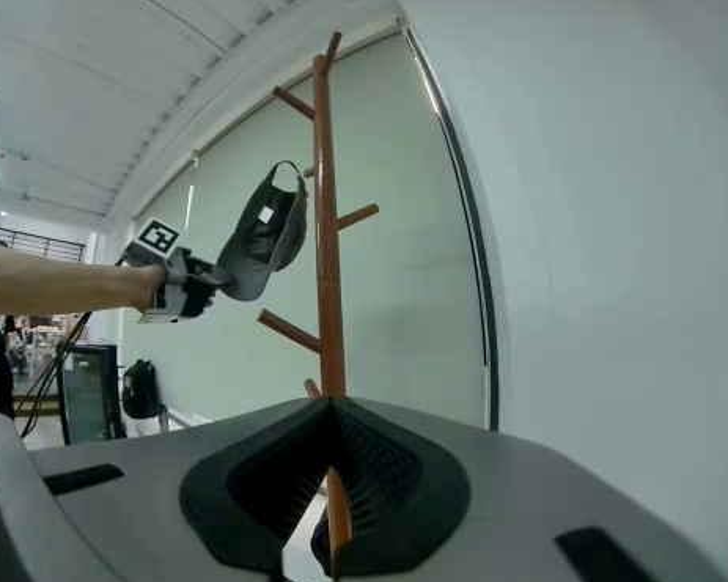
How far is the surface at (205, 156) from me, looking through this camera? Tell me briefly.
1.424 m from the camera.
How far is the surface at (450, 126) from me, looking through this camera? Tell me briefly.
0.734 m from the camera.
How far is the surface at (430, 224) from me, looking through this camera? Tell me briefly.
0.756 m from the camera.
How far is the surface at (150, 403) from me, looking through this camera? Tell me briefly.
1.392 m from the camera.
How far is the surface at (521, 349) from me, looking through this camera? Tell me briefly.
0.428 m from the camera.
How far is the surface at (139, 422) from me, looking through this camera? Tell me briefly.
1.269 m from the camera.
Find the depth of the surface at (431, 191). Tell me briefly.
0.759 m from the camera.
